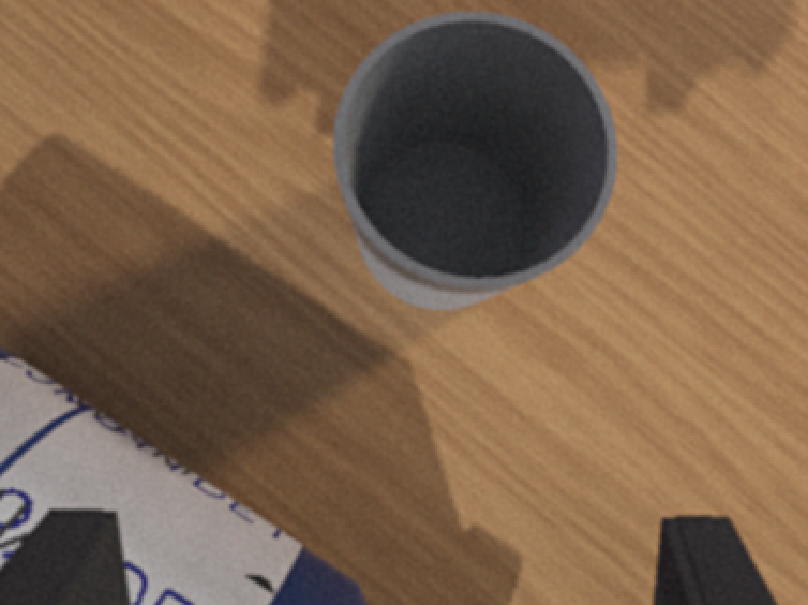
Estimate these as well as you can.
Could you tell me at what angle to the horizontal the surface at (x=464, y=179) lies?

0°

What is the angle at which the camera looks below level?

84°

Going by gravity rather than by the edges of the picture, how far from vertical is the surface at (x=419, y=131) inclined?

2°

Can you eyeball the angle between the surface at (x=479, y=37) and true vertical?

2°

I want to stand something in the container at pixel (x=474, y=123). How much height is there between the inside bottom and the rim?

3 in

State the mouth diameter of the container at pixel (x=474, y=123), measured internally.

2 in

